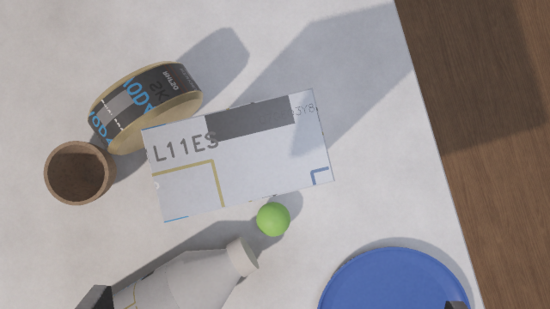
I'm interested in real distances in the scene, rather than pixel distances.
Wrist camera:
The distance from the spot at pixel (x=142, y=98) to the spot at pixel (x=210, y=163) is 3.9 inches.
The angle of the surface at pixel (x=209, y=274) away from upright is 58°.
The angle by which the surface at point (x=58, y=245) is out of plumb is 90°.
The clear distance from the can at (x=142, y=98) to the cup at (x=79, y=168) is 0.3 inches.
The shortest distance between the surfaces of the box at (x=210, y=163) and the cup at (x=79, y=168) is 2.7 inches.
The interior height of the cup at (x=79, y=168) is 1.5 inches.
